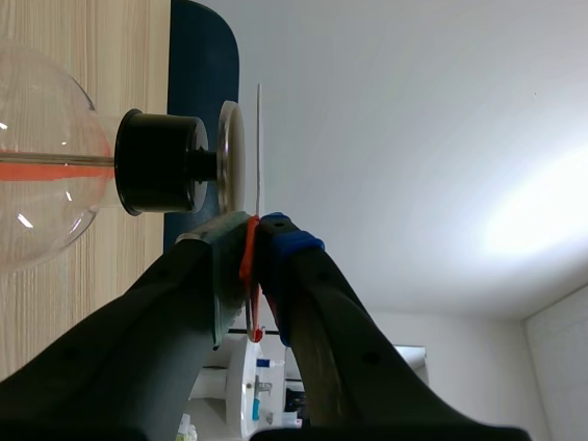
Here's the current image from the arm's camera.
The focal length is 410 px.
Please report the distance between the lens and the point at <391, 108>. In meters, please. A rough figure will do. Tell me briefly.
Maybe 1.2 meters.
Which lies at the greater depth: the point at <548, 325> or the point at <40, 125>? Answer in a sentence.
The point at <548, 325> is more distant.
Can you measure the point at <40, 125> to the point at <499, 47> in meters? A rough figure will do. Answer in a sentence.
They're about 1.1 meters apart.
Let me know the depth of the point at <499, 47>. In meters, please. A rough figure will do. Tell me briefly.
1.0 meters, roughly.
